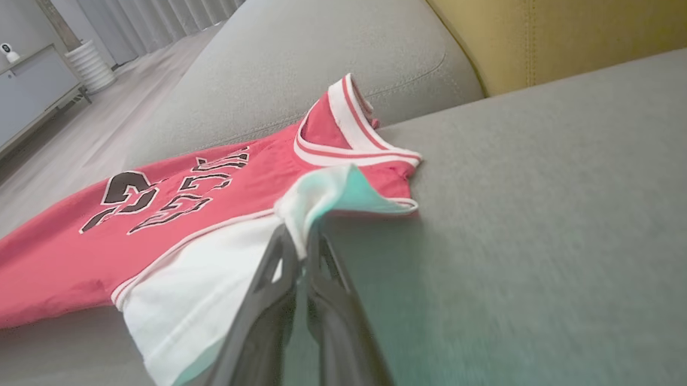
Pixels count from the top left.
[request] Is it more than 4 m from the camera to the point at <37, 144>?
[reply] no
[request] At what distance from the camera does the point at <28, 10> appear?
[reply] ~2.60 m
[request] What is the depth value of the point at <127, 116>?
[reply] ~2.05 m
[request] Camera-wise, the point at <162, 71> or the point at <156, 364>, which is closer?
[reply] the point at <156, 364>
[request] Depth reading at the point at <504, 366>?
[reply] ~0.14 m
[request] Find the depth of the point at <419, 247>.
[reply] ~0.19 m
